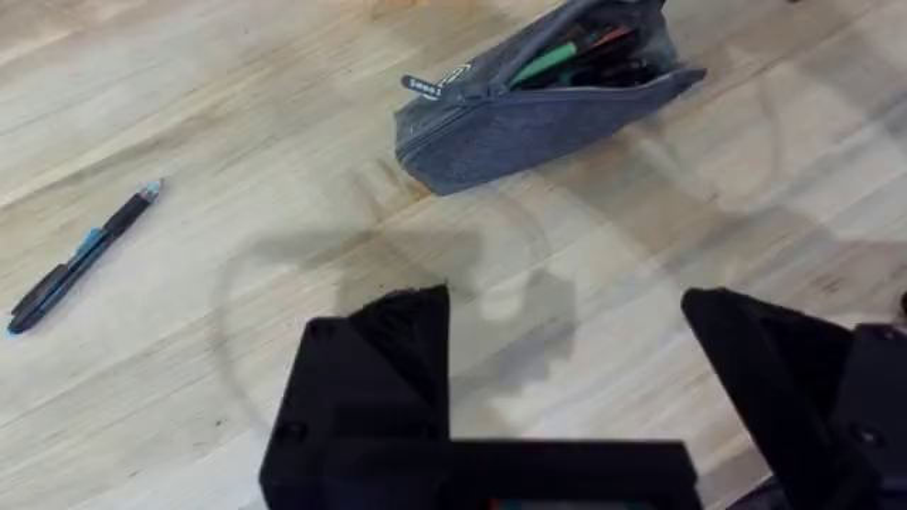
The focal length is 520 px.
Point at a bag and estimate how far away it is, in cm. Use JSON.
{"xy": [546, 105], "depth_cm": 34.3}
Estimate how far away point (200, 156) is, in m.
0.390
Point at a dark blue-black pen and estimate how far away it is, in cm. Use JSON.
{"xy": [78, 262], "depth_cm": 36.9}
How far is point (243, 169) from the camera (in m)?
0.394
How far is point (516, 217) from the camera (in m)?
0.425
